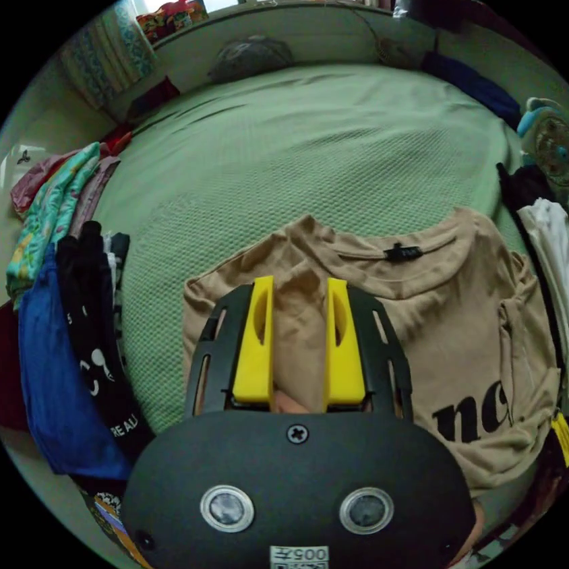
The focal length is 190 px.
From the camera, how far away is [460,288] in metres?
0.137

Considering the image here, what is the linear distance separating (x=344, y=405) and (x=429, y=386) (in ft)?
0.449

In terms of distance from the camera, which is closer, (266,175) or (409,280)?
(409,280)

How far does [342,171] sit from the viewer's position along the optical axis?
21.3 centimetres

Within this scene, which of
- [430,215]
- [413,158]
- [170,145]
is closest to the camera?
[430,215]

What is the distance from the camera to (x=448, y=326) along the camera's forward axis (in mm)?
135

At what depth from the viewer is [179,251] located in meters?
0.213

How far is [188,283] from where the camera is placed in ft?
0.620

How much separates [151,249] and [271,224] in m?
0.175

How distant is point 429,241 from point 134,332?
0.358 meters

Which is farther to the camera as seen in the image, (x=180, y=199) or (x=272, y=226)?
(x=180, y=199)

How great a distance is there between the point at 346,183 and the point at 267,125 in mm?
230

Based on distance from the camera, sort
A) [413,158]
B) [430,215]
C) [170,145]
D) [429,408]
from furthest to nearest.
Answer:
[170,145] → [413,158] → [430,215] → [429,408]

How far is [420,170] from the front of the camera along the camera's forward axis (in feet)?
0.659

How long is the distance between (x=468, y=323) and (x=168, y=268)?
1.116ft

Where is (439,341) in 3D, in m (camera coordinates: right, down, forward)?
(0.143, 0.053, 0.133)

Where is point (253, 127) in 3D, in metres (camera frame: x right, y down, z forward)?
(-0.068, -0.306, 0.297)

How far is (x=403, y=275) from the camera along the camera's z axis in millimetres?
153

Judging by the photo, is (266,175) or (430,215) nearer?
(430,215)

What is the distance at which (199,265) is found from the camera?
20.1 cm

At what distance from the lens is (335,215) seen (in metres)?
0.195

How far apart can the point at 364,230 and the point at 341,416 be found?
0.591 ft

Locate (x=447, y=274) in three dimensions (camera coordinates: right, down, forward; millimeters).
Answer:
(156, -11, 139)
